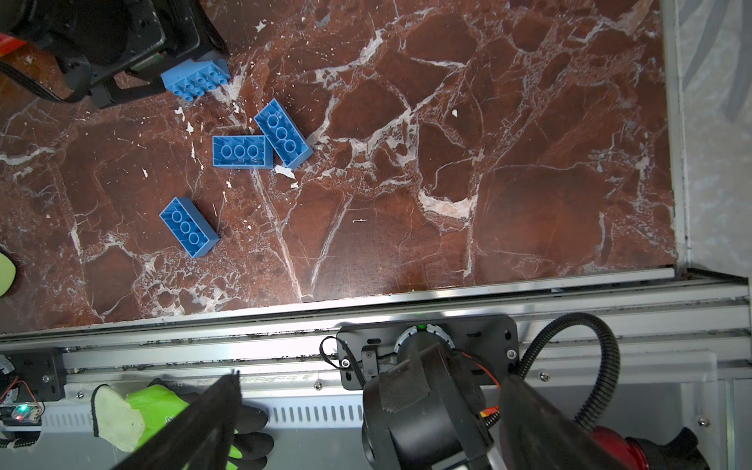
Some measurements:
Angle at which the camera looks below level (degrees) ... 83
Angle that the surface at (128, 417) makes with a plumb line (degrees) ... 84
